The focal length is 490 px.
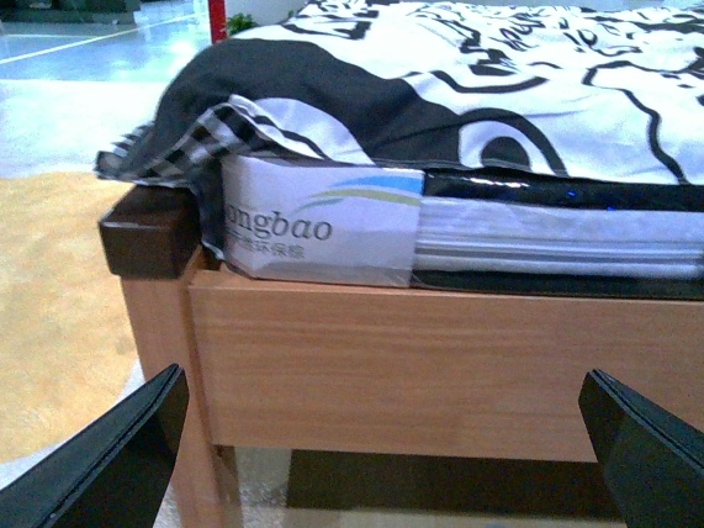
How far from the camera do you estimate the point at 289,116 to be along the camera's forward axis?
0.295 m

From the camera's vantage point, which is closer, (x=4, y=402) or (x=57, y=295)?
(x=4, y=402)

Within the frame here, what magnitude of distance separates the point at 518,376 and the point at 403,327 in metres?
0.097

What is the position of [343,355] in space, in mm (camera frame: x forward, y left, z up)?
(352, 6, -66)

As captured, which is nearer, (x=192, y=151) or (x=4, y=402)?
(x=192, y=151)

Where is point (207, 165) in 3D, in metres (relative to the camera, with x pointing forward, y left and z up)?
(0.311, 0.091, 0.062)

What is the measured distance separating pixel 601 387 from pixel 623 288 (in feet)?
0.877

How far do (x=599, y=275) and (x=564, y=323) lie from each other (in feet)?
0.130

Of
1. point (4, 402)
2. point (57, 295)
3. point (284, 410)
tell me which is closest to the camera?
point (284, 410)

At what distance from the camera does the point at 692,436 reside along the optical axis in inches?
3.09

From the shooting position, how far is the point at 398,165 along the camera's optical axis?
0.298m

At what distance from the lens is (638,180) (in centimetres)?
30.2

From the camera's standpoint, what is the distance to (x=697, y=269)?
0.322 meters

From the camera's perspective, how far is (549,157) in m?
0.302

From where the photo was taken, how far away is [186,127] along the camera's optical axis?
0.294m

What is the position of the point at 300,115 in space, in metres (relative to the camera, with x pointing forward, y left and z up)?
(0.296, 0.031, 0.088)

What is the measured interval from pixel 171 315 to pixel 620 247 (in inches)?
11.46

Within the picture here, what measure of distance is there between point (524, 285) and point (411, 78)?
15.4 centimetres

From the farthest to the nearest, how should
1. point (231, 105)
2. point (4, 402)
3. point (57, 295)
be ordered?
point (57, 295)
point (4, 402)
point (231, 105)

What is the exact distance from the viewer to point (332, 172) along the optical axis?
29.6 cm

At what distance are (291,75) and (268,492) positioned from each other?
553 millimetres

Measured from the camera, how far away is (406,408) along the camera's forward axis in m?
0.375
